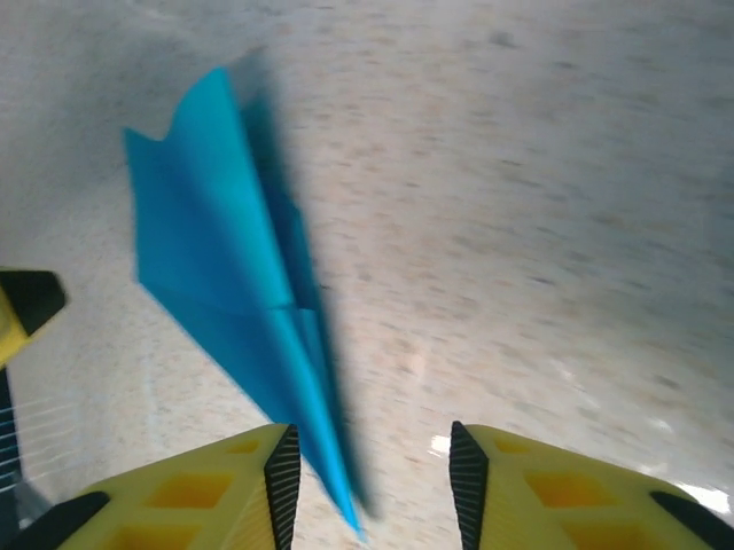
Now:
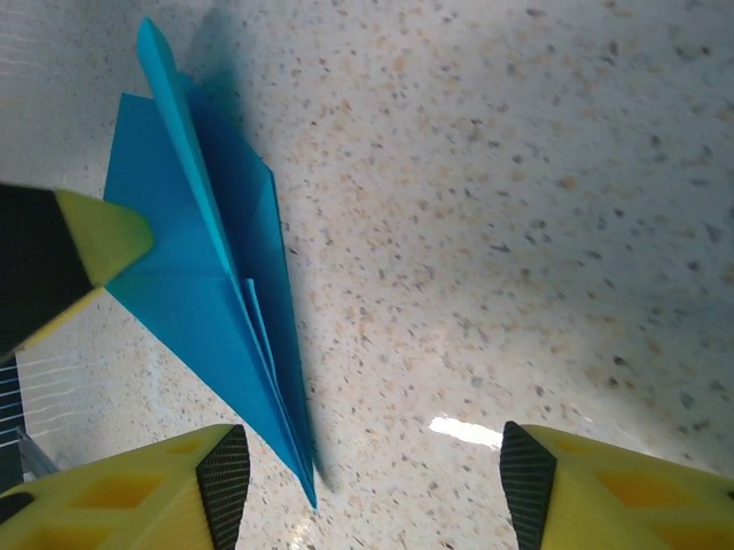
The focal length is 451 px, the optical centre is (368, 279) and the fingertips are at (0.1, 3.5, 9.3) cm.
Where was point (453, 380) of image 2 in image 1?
[497, 406]
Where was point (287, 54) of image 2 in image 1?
[317, 100]
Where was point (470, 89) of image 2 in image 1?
[507, 133]
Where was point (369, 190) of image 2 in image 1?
[406, 228]
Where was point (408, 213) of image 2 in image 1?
[448, 248]
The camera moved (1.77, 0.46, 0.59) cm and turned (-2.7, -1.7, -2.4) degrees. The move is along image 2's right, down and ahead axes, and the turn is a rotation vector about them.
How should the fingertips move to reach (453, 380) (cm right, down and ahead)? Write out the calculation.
In image 1: (497, 406)
Lens distortion: small
Without the rotation = (497, 406) rotated by (2.7, 1.7, 2.4) degrees = (505, 390)
Shift in x = 505 - 453 = 52 px
Pixels from centre = 505 - 368 = 137 px
Depth = (focal length · move right - pixels from centre · move ahead) / shift = (451 · 1.77 - 137 · 0.59) / 52 = (798.27 - 80.83) / 52 = 717.44 / 52 = 13.8 cm
Right of the camera = (x - centre x) · depth / focal length = (453 - 368) · 13.8 / 451 = 2.6 cm
Down from the camera = (y - centre y) · depth / focal length = (380 - 279) · 13.8 / 451 = 3.1 cm
Offset = (right, down, depth) - fingertips = (2.6, 3.1, 13.8) - (0.1, 3.5, 9.3) = (2.5, -0.4, 4.5) cm
Between the fingers? no
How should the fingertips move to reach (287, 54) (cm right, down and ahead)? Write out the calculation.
In image 1: (317, 100)
Lens distortion: small
Without the rotation = (317, 100) rotated by (2.7, 1.7, 2.4) degrees = (338, 74)
Shift in x = 338 - 287 = 51 px
Pixels from centre = 338 - 368 = -30 px
Depth = (focal length · move right - pixels from centre · move ahead) / shift = (451 · 1.77 - (-30) · 0.59) / 51 = (798.27 - (-17.7)) / 51 = 815.97 / 51 = 16.0 cm
Right of the camera = (x - centre x) · depth / focal length = (287 - 368) · 16.0 / 451 = -2.9 cm
Down from the camera = (y - centre y) · depth / focal length = (54 - 279) · 16.0 / 451 = -8.0 cm
Offset = (right, down, depth) - fingertips = (-2.9, -8.0, 16.0) - (0.1, 3.5, 9.3) = (-3.0, -11.5, 6.7) cm
Between the fingers? no
